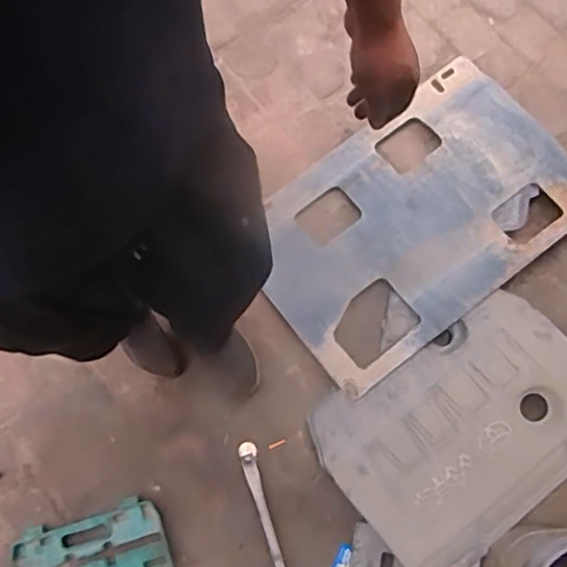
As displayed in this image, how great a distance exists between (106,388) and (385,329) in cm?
63.5

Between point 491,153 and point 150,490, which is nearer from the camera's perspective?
point 150,490

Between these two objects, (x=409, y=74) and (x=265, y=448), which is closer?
(x=409, y=74)

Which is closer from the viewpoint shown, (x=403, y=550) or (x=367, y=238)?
(x=403, y=550)

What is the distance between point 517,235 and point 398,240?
282mm

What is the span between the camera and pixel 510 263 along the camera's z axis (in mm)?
1414

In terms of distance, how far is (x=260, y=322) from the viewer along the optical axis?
140.4cm

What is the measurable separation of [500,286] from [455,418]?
31.6 cm

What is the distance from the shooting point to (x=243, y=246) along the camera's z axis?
28.36 inches

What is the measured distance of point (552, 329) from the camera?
1322 millimetres

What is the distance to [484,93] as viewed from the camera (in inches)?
63.11

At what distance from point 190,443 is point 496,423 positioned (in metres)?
0.637

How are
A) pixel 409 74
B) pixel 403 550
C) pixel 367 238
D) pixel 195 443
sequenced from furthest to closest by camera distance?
pixel 367 238
pixel 195 443
pixel 403 550
pixel 409 74

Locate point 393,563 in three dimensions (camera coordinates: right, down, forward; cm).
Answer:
(21.9, 56.0, 123.0)

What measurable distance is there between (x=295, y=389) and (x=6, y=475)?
2.103 ft

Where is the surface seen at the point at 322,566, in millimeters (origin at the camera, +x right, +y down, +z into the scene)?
(78, 574, 1236)

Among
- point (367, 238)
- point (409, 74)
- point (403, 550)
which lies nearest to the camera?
point (409, 74)

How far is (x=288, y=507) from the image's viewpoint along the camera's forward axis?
1.274 metres

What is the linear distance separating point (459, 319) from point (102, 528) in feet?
2.880

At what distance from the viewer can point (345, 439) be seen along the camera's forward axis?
127.3 centimetres

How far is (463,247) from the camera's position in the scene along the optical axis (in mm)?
1436

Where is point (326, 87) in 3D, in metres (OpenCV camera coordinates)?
(0.110, -0.507, 1.608)

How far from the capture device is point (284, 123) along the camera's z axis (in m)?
1.605
